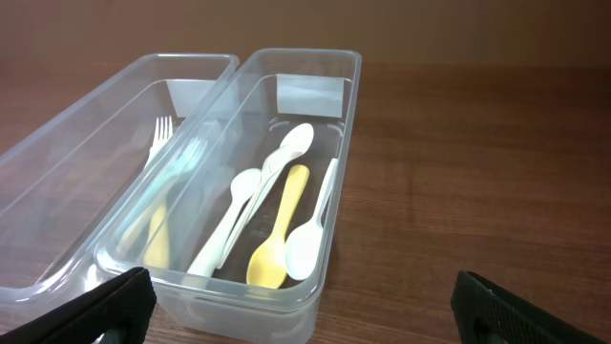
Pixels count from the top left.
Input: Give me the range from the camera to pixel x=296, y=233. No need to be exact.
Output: 28 cm
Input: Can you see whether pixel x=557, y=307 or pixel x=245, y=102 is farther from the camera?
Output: Pixel x=245, y=102
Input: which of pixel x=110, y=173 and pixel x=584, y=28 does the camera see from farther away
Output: Pixel x=584, y=28
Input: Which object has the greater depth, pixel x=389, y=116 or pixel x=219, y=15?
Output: Pixel x=219, y=15
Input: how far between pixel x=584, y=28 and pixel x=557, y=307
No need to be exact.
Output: 50 cm
